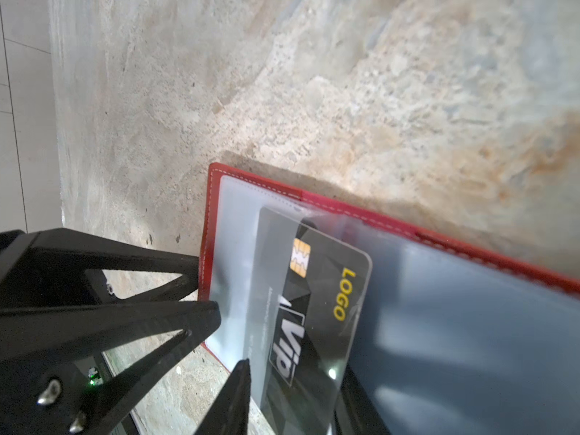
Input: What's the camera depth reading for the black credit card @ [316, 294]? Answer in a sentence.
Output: It's about 8.1cm away.
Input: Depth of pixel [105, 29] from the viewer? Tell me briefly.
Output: About 23.0cm from the camera.
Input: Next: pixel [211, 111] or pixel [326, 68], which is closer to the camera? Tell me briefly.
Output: Pixel [326, 68], by the look of it.
